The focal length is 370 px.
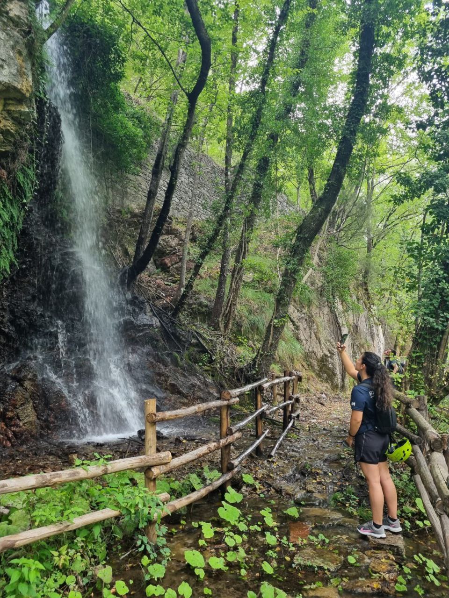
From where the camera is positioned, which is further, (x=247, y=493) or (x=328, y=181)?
(x=328, y=181)

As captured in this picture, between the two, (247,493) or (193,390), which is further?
(193,390)

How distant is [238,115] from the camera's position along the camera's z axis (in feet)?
33.9

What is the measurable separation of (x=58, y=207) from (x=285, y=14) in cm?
757

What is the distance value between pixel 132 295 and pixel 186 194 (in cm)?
706

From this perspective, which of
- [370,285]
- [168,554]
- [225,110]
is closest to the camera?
[168,554]

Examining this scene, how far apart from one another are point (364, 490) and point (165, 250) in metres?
10.1

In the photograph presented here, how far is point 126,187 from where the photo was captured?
1309 centimetres

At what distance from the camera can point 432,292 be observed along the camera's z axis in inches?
267

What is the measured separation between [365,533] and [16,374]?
20.1 feet

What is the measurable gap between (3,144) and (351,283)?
55.5 feet

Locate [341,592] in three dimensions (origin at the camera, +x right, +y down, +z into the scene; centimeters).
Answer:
(89, 224, 284)

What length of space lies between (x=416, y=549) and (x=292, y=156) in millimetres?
9093

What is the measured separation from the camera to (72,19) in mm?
9812

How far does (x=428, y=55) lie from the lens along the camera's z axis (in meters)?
7.52

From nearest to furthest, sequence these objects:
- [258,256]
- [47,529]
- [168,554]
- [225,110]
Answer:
[47,529]
[168,554]
[225,110]
[258,256]

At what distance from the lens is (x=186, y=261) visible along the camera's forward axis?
1309 cm

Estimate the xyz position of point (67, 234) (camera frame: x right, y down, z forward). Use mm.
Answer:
(-4202, -1730, 9945)

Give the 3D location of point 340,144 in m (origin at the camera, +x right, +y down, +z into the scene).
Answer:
(2.67, -3.58, 8.60)

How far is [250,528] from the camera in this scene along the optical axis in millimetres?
3732

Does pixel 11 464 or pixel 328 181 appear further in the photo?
pixel 328 181

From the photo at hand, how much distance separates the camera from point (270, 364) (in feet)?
32.1

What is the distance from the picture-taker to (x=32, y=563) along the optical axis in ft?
7.61
